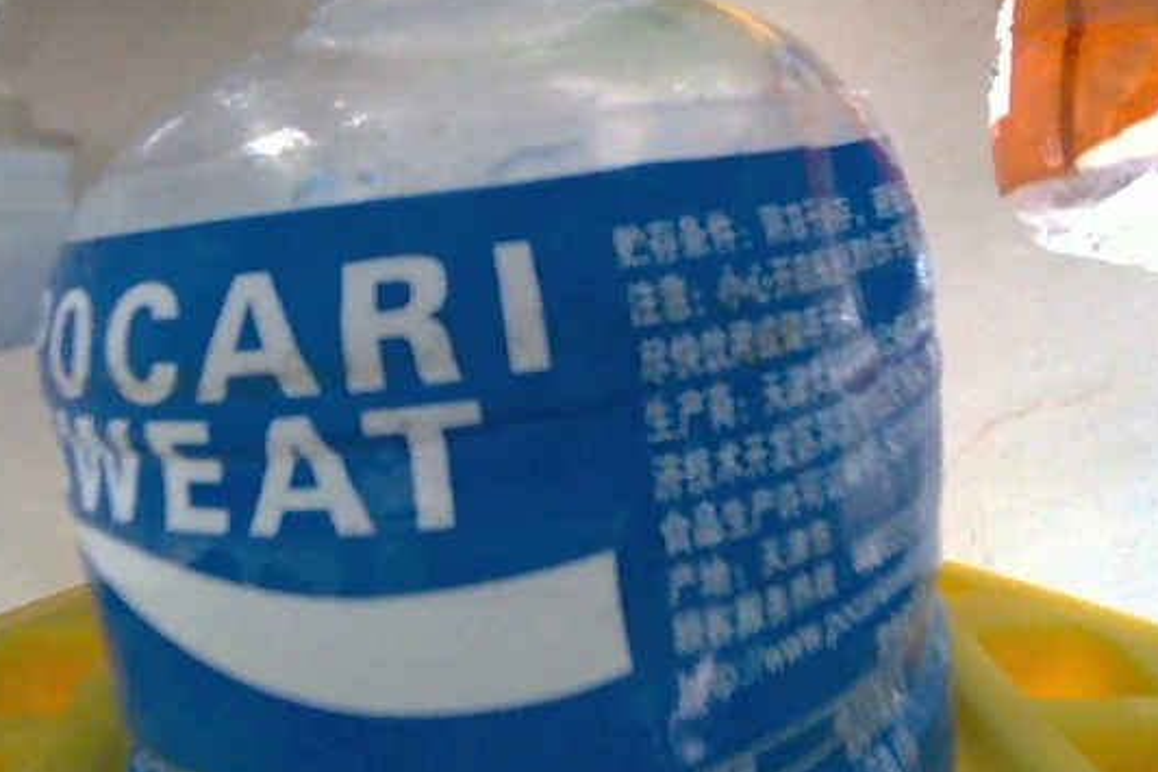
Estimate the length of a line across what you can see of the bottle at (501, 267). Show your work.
True span ≈ 6.4 cm
Edge pixels: (57, 267), (926, 267)
Span in the image = 926 − 57 = 869 px
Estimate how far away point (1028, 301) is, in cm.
12.1
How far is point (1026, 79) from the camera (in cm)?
8.7
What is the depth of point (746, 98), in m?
0.059
